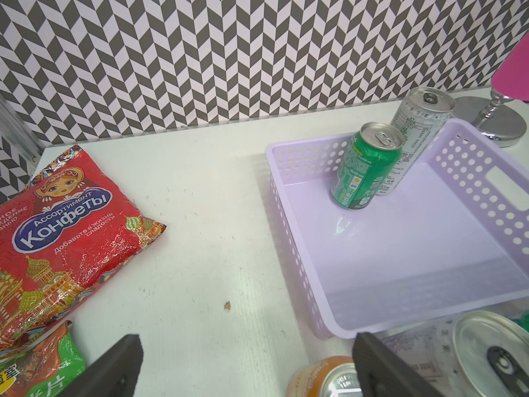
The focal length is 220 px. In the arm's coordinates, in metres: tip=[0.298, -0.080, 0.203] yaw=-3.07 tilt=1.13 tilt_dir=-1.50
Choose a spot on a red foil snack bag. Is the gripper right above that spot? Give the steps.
Red foil snack bag: at (48, 233)
Where the gripper would land: (240, 375)
Offset right in the image: about -0.267 m
Offset up in the image: about 0.151 m
Image right, in the arm's axes = (cos(yaw), sin(yaw)) = (cos(-3.07), sin(-3.07)) = (-0.997, -0.072)
Image up, in the arm's axes = (-sin(yaw), cos(yaw)) = (0.072, -0.997)
Move = offset right * image right + offset up * image up = -0.267 * (-0.997, -0.072) + 0.151 * (0.072, -0.997) = (0.277, -0.131) m
New position = tip + move = (0.298, -0.080) + (0.277, -0.131) = (0.575, -0.211) m
Length of the move = sqrt(0.277^2 + (-0.131)^2) = 0.306 m
Lined up (within 0.02 m)? 0.306 >= 0.02, so no
